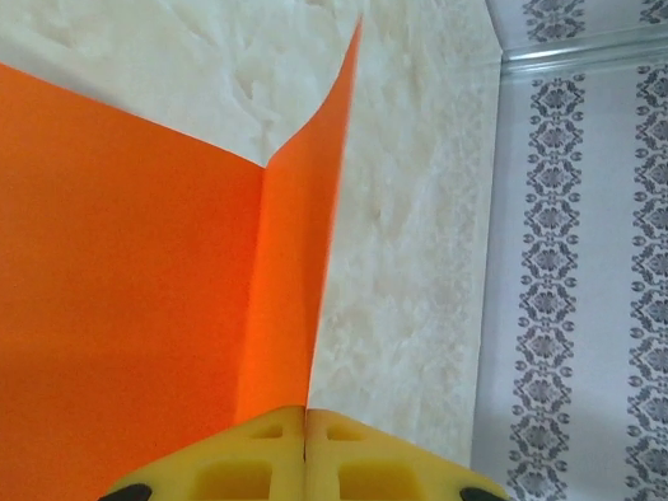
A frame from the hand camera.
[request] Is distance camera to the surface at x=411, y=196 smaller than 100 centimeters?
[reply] yes
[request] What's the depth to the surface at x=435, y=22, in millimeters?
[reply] The camera is 445 millimeters from the surface at x=435, y=22.
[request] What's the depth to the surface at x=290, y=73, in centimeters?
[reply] It's 24.0 centimeters away.
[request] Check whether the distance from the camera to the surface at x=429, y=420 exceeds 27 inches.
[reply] no
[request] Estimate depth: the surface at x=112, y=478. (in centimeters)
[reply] I'd estimate 13.7 centimeters.
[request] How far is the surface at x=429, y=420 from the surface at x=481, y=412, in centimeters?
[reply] The distance is about 26.2 centimeters.
